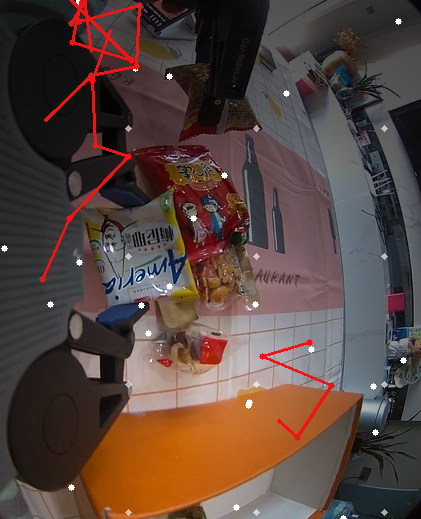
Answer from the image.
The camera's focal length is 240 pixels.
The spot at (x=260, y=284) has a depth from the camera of 29.2cm.
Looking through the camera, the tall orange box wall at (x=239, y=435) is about 14.5cm away.
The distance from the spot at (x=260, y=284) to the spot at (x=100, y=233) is 21.7cm.
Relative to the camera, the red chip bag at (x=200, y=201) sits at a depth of 21.2cm.
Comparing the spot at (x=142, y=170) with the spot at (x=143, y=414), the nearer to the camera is the spot at (x=143, y=414).
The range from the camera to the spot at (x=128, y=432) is 13.4cm.
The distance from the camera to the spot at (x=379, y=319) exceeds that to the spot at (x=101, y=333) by 115.1cm.
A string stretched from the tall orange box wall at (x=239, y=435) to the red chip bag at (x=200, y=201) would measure 19.6cm.
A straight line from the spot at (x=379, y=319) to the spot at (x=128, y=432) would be 163.9cm long.
